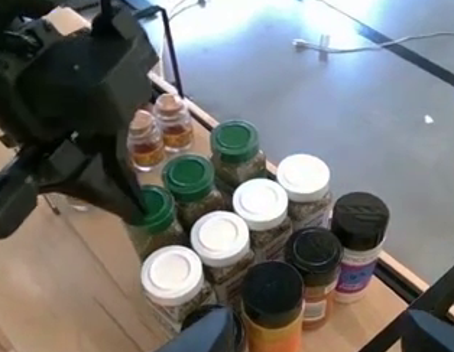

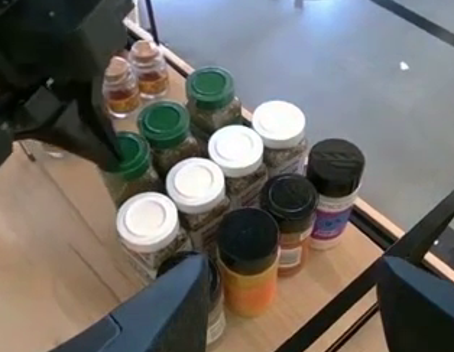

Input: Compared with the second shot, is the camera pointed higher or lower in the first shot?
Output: higher
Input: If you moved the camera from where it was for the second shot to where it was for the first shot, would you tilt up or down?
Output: up
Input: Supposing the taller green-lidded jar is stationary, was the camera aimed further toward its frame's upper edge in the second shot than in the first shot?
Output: no
